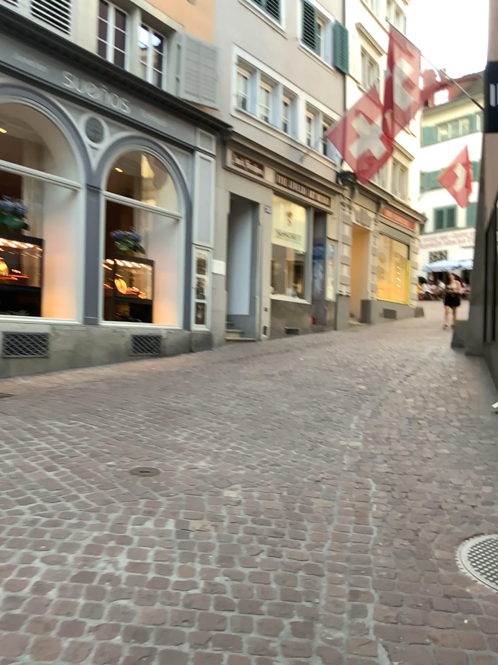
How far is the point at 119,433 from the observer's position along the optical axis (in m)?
4.16

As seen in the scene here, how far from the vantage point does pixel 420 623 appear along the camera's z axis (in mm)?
2057

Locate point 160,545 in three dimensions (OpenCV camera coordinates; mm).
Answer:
(-395, 997, 2500)

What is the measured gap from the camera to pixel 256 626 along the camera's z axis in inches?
78.8

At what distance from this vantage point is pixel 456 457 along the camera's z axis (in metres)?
3.94

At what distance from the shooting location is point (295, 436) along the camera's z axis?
4449 mm

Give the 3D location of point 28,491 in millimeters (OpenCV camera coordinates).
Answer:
(-1180, 890, 2967)

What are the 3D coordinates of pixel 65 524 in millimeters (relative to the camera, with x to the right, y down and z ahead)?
(-870, 946, 2621)

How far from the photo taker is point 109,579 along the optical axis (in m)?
2.20

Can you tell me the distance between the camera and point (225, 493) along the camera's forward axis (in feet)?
10.4

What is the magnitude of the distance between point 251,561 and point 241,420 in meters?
2.40

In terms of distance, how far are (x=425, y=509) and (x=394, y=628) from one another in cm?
114

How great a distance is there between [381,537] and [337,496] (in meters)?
0.53

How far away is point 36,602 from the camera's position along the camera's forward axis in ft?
6.61

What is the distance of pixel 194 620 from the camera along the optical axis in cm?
200

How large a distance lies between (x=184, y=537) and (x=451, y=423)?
306 cm
